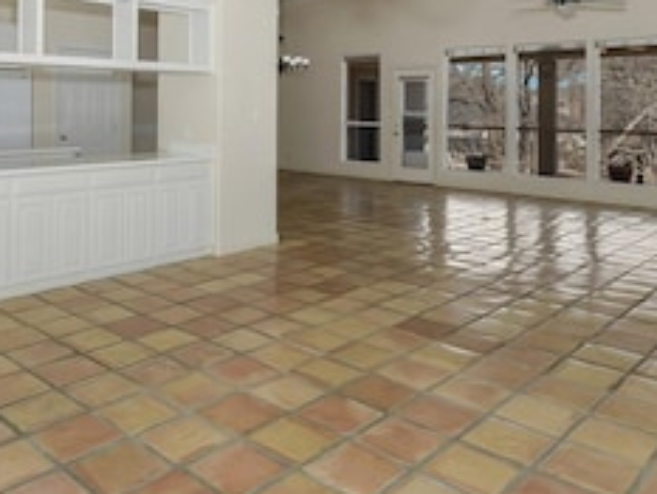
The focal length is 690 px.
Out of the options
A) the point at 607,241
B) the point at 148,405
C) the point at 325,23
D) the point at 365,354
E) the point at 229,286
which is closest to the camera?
the point at 148,405

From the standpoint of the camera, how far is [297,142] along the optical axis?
11983 millimetres

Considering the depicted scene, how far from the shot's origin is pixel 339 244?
20.5 feet

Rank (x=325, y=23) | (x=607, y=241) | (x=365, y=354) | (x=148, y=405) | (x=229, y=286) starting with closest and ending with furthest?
(x=148, y=405), (x=365, y=354), (x=229, y=286), (x=607, y=241), (x=325, y=23)

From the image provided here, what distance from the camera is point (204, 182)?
5.59 metres

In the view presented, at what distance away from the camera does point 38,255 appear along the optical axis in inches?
174

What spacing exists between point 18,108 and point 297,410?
17.9 feet

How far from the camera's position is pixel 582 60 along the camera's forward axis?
9.19 metres

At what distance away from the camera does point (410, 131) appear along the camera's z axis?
35.7ft

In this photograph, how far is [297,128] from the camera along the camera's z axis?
470 inches

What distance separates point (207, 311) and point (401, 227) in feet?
10.9

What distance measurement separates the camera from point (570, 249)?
625 centimetres

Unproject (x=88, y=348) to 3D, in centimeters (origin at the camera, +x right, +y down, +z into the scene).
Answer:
(-125, 49, 353)

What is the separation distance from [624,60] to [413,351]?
6.90 metres

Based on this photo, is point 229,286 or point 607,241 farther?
point 607,241

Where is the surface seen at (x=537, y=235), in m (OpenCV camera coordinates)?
(1.92, -0.19, 6.83)

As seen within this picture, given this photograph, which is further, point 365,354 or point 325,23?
point 325,23

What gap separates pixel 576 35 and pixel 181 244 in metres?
6.34

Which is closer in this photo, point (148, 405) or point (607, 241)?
point (148, 405)

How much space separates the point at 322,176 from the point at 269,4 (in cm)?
582

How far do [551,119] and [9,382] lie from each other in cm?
820

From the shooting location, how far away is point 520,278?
5.23 metres

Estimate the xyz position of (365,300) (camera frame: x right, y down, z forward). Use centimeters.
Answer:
(20, 29, 452)
